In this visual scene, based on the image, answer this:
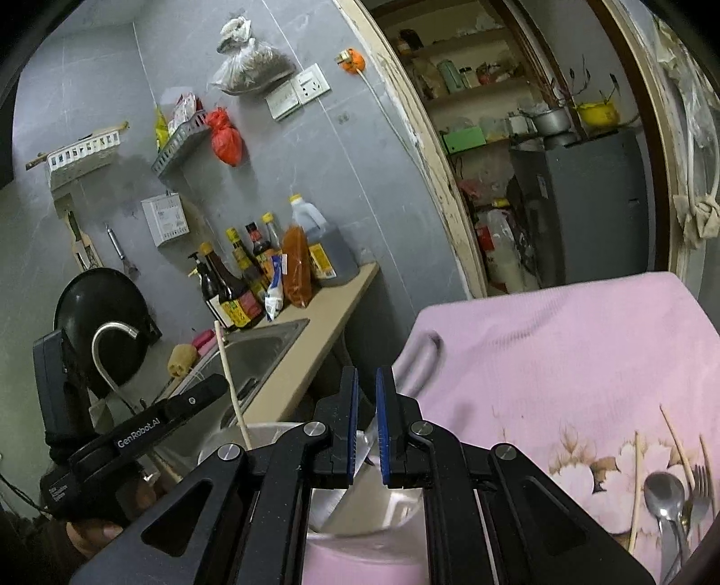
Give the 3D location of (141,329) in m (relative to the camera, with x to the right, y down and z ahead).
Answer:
(-0.583, 0.068, 0.560)

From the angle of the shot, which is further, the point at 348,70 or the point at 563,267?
the point at 563,267

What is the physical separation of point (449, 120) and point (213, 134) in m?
1.495

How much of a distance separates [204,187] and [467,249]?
0.824 metres

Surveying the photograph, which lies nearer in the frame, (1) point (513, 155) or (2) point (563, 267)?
(2) point (563, 267)

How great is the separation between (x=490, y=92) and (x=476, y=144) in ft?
1.474

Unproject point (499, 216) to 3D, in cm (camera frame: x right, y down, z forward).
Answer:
(77.3, -49.0, 136.9)

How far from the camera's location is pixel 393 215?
63.4cm

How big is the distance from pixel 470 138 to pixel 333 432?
5.702 feet

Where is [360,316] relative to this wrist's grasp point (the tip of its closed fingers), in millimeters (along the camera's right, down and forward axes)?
(-5, 1, 705)

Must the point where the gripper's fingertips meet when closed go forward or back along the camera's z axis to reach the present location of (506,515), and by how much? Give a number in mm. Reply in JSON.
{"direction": "back", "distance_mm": 84}

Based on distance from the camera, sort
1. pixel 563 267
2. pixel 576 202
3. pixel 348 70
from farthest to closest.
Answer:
pixel 563 267
pixel 576 202
pixel 348 70

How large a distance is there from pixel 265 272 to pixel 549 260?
3.964ft

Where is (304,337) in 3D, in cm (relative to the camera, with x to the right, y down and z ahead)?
(-11.0, 6.5, 52.6)

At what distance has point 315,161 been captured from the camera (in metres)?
0.610

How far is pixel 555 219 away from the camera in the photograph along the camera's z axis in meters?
0.808

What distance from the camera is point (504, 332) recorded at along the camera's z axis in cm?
31.0

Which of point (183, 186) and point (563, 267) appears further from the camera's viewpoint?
point (563, 267)

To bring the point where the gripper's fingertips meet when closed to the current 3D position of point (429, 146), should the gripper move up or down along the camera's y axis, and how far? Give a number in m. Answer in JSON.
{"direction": "up", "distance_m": 0.383}

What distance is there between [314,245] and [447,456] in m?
0.611

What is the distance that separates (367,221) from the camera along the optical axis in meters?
0.663

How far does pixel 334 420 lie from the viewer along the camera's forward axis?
0.279 feet

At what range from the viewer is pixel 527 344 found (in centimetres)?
27.5

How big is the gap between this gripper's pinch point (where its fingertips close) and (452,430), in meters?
0.161

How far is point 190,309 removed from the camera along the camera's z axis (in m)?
0.742

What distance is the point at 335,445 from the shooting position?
0.243 feet

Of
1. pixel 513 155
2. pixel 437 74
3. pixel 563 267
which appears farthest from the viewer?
pixel 437 74
